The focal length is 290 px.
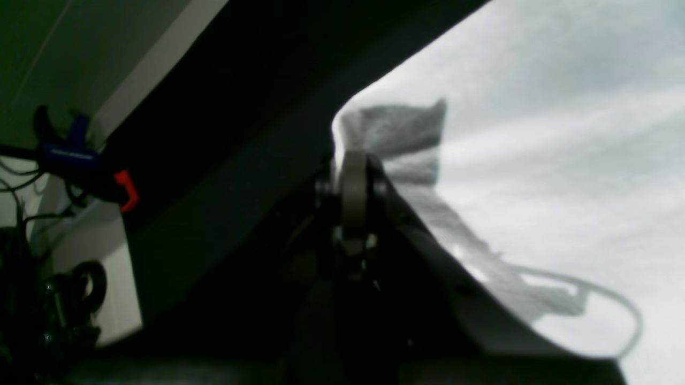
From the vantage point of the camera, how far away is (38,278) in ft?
1.58

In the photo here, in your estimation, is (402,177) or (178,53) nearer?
(402,177)

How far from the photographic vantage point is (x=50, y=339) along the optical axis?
13.71 inches

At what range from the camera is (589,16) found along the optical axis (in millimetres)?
143

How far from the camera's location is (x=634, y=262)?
132 mm

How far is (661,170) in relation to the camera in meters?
0.13

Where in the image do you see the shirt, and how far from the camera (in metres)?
[534,132], 0.156 metres

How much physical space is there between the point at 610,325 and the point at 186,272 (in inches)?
13.62

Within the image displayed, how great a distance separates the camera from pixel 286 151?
10.21 inches

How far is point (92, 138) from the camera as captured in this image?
423mm

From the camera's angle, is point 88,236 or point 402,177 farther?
point 88,236

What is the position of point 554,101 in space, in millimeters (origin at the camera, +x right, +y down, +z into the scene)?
(108, -49, 151)

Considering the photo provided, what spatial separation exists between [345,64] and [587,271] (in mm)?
209

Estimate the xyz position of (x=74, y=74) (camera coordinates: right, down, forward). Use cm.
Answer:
(-34.5, -15.4, 36.1)

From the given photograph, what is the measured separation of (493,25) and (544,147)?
73 millimetres

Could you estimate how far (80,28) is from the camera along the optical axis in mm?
325

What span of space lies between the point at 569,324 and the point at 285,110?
24.9cm
